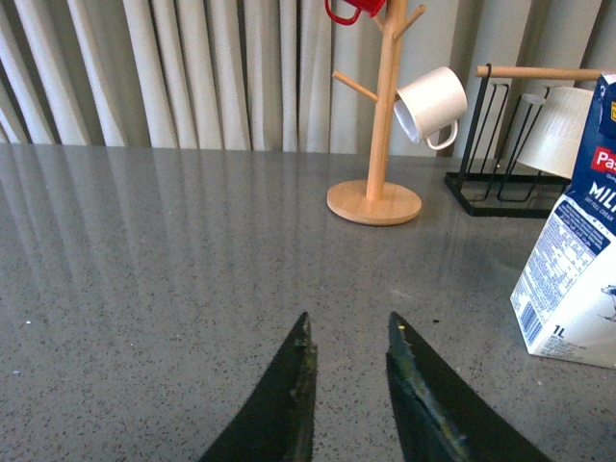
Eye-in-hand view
Point column 567, row 225 has a depth from the camera of 28 cm.
Point column 122, row 440 lies at a distance from point column 567, row 225 of about 33 cm.
From the viewpoint of this photo, point column 241, row 368 is 28 cm away.
Of the pair point column 490, row 188 and point column 551, row 141, the one farther out is point column 490, row 188.
Of point column 122, row 440 and point column 560, row 257, the camera is farther from point column 560, row 257.
From where the picture was taken, point column 557, row 222 is about 29 cm away.
